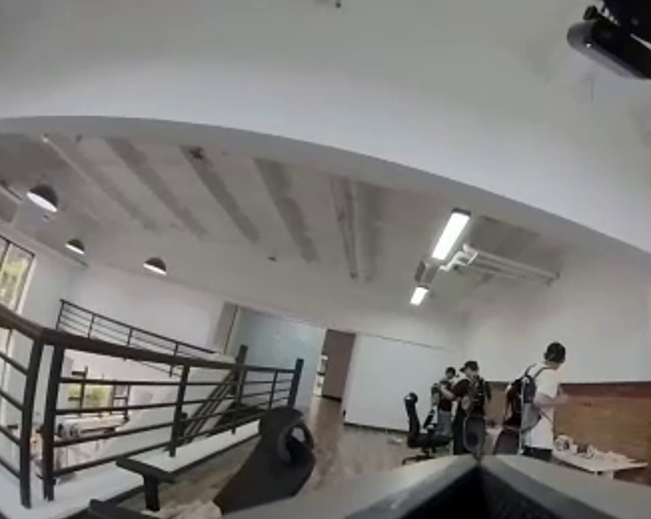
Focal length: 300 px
Q: Any idea how far the spot at pixel (x=378, y=120) is from the spot at pixel (x=226, y=202)? (Unit: meters) Format: JSON
A: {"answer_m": 4.35}
Q: I need the depth offset of the spot at pixel (x=482, y=262) relative to the spot at pixel (x=378, y=120), please. (Unit: meters) Format: JSON
A: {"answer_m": 1.66}
Q: Please tell me the depth of the spot at pixel (x=518, y=220) as seen from the camera. (Unit: meters) Format: JSON
A: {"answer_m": 1.28}
Q: Which object has the greater depth, the spot at pixel (x=610, y=322) or the spot at pixel (x=226, y=202)? Format: JSON
A: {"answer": "spot at pixel (x=226, y=202)"}
Q: Kindly provide the distance between the spot at pixel (x=518, y=220) and the spot at pixel (x=436, y=58). (Unit: meters) Format: JSON
A: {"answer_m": 1.07}
Q: I'd like the distance from the camera to the spot at pixel (x=540, y=300). (Unit: meters) Format: JSON
A: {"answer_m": 2.92}
Q: Along the viewing direction, how far away is the spot at pixel (x=436, y=58)? (Unit: meters) Format: JSON
A: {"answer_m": 1.55}
Q: How far from the spot at pixel (x=482, y=262) is the spot at pixel (x=610, y=322)? (Unit: meters) Format: JSON
A: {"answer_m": 1.56}
